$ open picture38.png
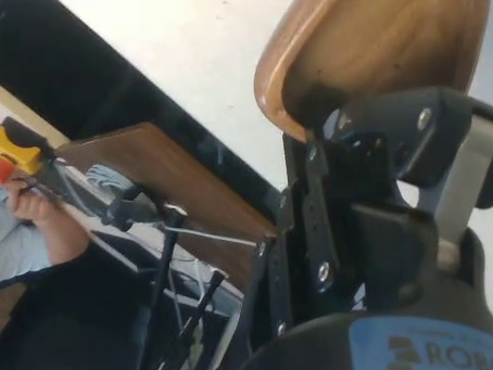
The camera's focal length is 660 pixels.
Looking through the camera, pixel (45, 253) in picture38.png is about 1.69 m away.
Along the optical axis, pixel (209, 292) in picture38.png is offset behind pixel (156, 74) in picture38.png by 0.69 m.
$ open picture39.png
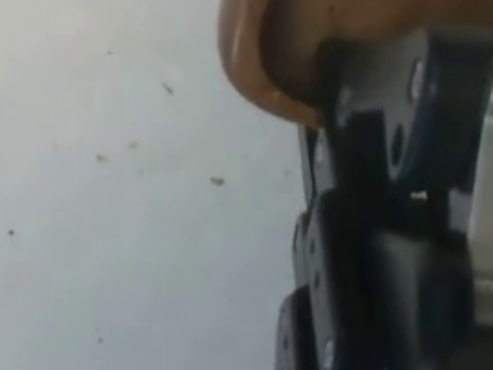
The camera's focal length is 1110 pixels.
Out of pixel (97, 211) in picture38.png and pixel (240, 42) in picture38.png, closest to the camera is pixel (240, 42) in picture38.png.
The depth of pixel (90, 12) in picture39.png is 0.34 m.
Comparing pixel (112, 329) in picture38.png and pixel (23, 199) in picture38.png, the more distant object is pixel (112, 329) in picture38.png.
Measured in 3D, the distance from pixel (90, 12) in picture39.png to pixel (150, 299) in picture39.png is 0.14 m.
